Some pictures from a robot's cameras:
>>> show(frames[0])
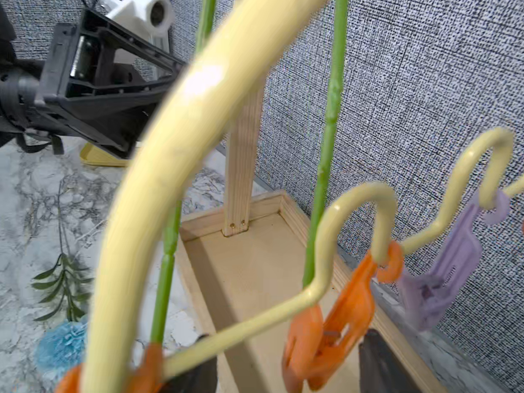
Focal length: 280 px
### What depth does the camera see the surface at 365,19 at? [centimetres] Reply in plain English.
The depth is 39.7 cm.

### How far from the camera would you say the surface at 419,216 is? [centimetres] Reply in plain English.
Approximately 42.8 cm.

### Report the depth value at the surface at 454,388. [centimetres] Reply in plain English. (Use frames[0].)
Maybe 38.7 cm.

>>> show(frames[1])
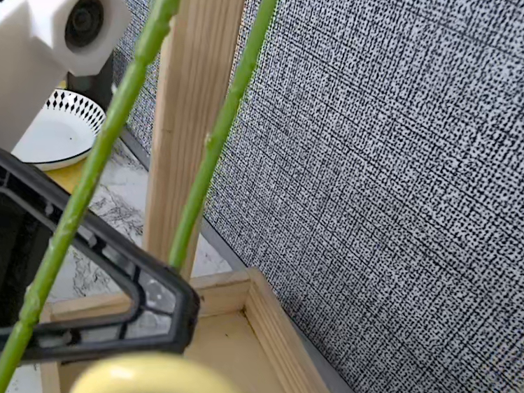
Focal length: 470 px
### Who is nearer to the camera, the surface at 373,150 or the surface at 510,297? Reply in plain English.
The surface at 510,297 is nearer the lens.

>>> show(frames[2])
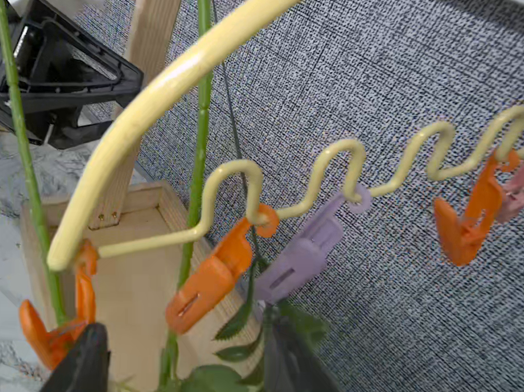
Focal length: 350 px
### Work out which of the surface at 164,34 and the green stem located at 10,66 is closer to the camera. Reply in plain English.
The green stem located at 10,66 is closer.

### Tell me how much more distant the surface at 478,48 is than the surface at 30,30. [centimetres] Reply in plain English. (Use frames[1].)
The surface at 478,48 sits 22.4 cm further back.

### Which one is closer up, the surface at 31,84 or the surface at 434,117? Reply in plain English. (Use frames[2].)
The surface at 31,84 is closest.

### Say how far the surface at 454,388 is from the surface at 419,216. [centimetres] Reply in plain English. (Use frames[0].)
About 23.3 cm, straight-line.

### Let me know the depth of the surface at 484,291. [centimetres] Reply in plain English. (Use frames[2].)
The depth is 42.6 cm.

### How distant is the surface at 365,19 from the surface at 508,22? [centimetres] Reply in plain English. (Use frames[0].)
Looks like 17.8 cm.

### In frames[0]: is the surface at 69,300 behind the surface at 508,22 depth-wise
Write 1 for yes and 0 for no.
1

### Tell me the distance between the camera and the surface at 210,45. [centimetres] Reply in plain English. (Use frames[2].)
Looks like 8.4 cm.

